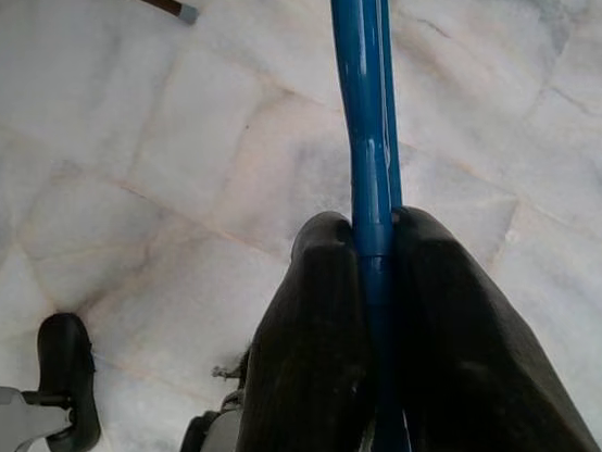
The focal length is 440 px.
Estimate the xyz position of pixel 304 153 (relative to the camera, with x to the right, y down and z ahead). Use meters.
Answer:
(0.007, -0.112, 0.683)

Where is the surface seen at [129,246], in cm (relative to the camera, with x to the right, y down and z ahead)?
(-25.7, 3.0, 66.2)

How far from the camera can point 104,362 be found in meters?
0.645

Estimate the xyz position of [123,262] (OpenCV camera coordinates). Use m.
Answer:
(-0.266, 0.055, 0.659)

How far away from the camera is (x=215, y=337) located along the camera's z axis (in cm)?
64.6

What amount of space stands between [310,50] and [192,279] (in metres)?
0.408

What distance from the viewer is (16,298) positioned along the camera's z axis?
656 millimetres

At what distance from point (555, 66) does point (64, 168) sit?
31.86 inches

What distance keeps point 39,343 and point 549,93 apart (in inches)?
34.07

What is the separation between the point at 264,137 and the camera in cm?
68.5

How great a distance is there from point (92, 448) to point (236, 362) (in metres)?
0.230

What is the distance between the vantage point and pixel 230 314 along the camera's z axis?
2.129 feet

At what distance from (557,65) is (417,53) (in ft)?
0.764

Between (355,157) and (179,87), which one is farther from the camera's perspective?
(179,87)

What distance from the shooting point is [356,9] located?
8.4 cm

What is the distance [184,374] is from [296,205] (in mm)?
295

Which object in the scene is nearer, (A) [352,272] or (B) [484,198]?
(A) [352,272]

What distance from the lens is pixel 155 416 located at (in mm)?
637

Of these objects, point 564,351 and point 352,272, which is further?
point 564,351

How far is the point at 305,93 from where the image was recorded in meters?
0.695

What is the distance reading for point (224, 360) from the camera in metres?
0.642
